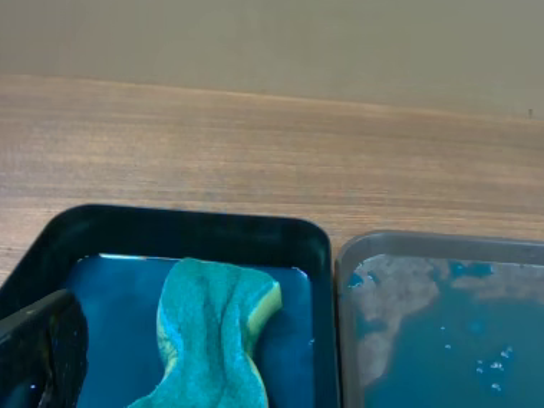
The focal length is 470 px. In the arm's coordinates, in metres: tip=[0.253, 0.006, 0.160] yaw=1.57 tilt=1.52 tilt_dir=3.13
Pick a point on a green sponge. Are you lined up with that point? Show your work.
Green sponge: at (221, 298)
Where the gripper would land, going straight down: below the picture
Gap right in the picture ≈ -0.042 m
Gap up in the picture ≈ 0.130 m
Picture right, in the arm's axes = (cos(yaw), sin(yaw)) = (cos(1.57), sin(1.57)) = (0.001, 1.000)
Picture up, in the arm's axes = (-sin(yaw), cos(yaw)) = (-1.000, 0.001)
Move = gap right × picture right + gap up × picture up = -0.042 × (0.001, 1.000) + 0.130 × (-1.000, 0.001) = (-0.130, -0.042) m
New position = tip + move = (0.253, 0.006) + (-0.130, -0.042) = (0.123, -0.036) m
Distance to move = √((-0.130)² + (-0.042)²) = 0.137 m
Lined up (within 0.02 m)? 0.137 ≥ 0.02, so no
